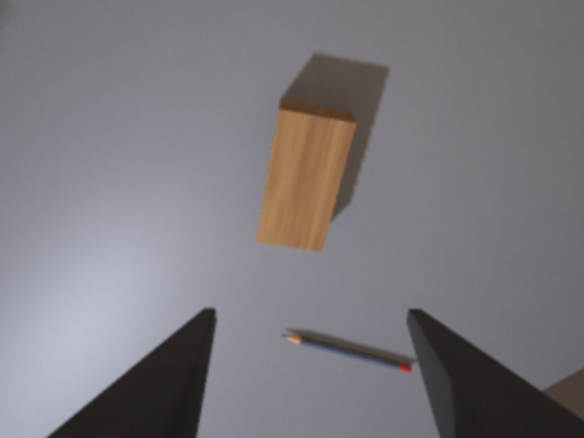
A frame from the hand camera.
Query: Give me the side offset to the pencil located at <350, 352>, measured from the fingertips.
Result: 4.8 centimetres right
Query: Relative move from jaws to the spot at pixel <223, 26>?
Result: 4.9 centimetres left, 9.9 centimetres up, 13.4 centimetres forward
Query: Find: distance between gripper tips and the block located at <304, 175>.
Result: 11.1 centimetres
Query: Measure the sideways offset of the spot at pixel <555, 2> from the jaws.
Result: 14.8 centimetres right
Query: Relative to the gripper, is the spot at pixel <105, 240> on the left? Yes or no?
Result: yes
Query: how far away is the pencil located at <350, 352> from the camera in this shot
Result: 33.9 centimetres
